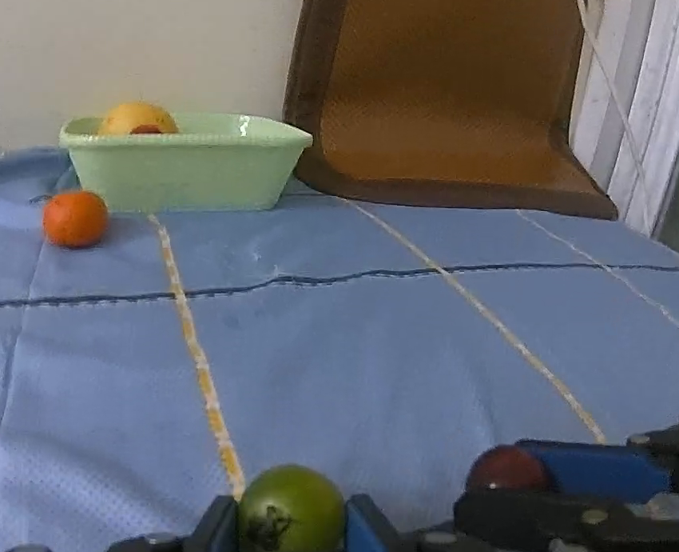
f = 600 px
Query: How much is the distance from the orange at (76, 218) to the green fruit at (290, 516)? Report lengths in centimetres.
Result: 22.9
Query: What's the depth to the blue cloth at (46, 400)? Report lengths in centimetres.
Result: 18.7
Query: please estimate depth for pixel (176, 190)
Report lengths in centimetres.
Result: 37.3
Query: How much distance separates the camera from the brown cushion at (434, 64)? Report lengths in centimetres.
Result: 57.1
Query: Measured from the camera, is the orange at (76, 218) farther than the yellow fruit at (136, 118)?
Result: no
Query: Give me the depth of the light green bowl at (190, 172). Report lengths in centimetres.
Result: 36.9
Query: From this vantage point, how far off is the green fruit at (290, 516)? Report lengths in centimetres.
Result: 13.0
